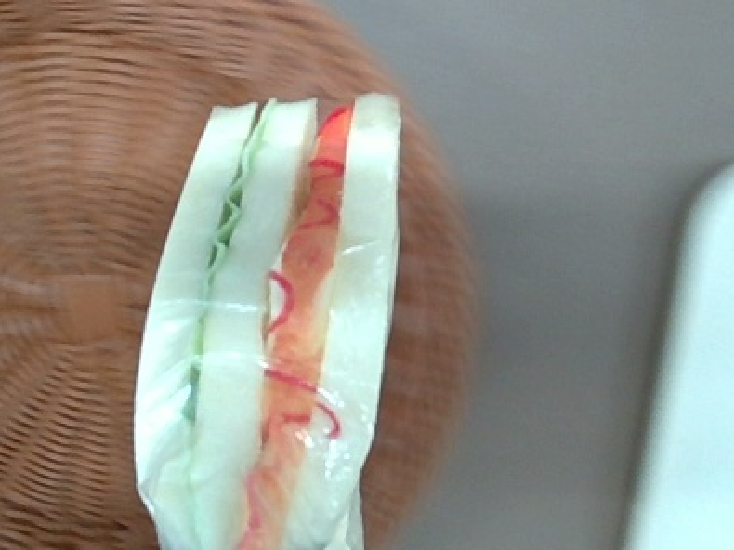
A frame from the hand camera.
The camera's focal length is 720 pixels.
Estimate how far from the lens the sandwich @ (266, 394) is. Measure in centimeters. No need to be exact. Tell me briefly.
12 centimetres.
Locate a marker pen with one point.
I can't answer that: there isn't a marker pen in the photo.
